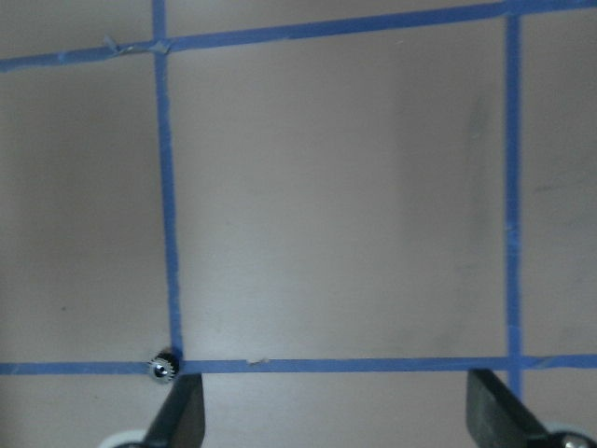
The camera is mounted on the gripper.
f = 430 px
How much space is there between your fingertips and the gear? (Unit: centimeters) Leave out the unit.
21.7
